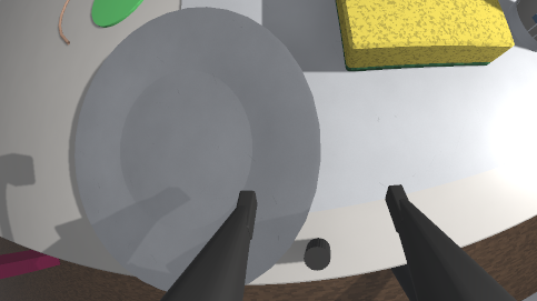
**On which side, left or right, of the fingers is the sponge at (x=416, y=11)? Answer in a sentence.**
To center on the sponge at (x=416, y=11), the arm must translate right.

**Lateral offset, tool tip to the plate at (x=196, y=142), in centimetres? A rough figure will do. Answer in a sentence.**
The left/right displacement of the plate at (x=196, y=142) relative to the tool tip is 8cm to the left.

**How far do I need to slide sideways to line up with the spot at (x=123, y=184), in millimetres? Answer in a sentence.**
The left-right offset of the spot at (x=123, y=184) with respect to the end effector is 147mm to the left.

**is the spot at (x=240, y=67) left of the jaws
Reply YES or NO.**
YES.

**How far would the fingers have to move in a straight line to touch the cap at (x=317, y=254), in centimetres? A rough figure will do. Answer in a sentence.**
Distance from the claw tips to the cap at (x=317, y=254) is estimated at 4cm.

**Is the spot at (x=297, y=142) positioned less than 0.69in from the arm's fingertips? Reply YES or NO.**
NO.

